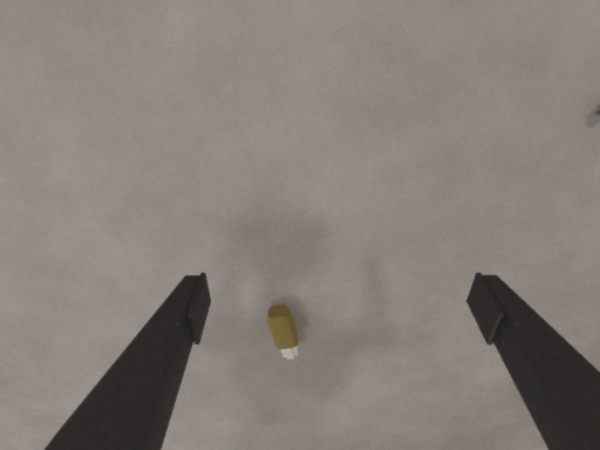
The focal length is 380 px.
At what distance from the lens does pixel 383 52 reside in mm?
173

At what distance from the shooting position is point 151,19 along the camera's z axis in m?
0.162

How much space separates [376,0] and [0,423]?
1.506 feet

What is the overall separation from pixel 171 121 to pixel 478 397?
35.3 centimetres

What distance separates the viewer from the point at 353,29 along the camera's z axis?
16.7cm

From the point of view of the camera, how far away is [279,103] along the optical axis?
18.5 cm

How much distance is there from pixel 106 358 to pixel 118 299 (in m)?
0.071

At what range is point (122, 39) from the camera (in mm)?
166

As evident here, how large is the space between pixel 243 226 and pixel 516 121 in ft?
0.520

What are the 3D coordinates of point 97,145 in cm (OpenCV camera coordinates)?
(-10.4, -4.1, 19.5)

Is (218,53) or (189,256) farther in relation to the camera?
(189,256)

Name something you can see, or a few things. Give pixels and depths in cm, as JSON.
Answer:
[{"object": "plug", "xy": [283, 329], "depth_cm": 26.3}]

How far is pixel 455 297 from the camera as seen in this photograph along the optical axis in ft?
0.888

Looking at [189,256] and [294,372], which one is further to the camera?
[294,372]

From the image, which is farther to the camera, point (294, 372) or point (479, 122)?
point (294, 372)

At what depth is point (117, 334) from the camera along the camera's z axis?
0.283 m

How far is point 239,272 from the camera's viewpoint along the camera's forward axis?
25.0 cm

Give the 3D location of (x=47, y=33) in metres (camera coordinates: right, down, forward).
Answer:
(-0.109, -0.083, 0.164)
